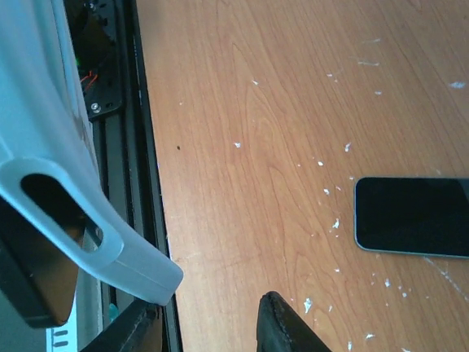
If the gripper were to line up with the phone at (405, 215), would it shift left or right?
Answer:
Right.
In gripper-forward terms, how far away is the phone at (405, 215) from the tips, in inches? Round it. Spell it out.
Answer:
Seven inches.
